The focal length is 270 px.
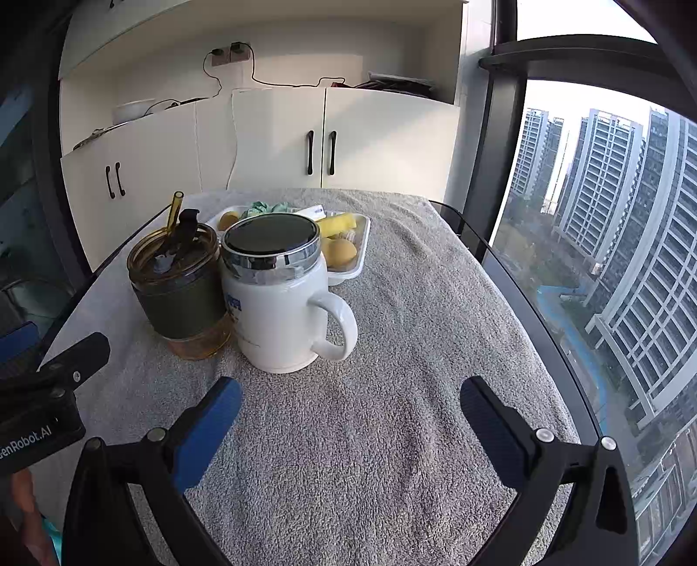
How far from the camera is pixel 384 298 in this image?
12.72 inches

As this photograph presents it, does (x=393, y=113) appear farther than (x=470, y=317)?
Yes

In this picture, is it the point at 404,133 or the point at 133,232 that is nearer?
the point at 404,133

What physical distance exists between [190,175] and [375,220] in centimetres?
61.8

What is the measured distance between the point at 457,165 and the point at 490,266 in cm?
44.9

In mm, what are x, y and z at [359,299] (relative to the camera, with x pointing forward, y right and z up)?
(319, 12, 3)

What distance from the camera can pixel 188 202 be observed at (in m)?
0.57

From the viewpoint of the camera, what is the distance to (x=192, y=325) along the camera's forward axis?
19.6 centimetres

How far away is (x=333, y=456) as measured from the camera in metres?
0.18

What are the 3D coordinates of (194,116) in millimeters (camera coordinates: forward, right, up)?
(537, -450, 542)

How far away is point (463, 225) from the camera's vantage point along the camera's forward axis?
574mm

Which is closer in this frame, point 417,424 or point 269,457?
point 269,457

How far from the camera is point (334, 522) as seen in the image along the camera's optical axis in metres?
0.14

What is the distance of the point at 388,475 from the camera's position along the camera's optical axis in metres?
0.17

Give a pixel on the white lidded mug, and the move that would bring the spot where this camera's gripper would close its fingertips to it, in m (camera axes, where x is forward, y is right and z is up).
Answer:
(279,301), offset (0.050, -0.050, 0.037)

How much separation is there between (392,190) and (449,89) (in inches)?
15.42

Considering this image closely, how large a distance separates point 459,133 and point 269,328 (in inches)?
30.80

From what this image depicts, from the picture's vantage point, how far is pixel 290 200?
1.874 ft
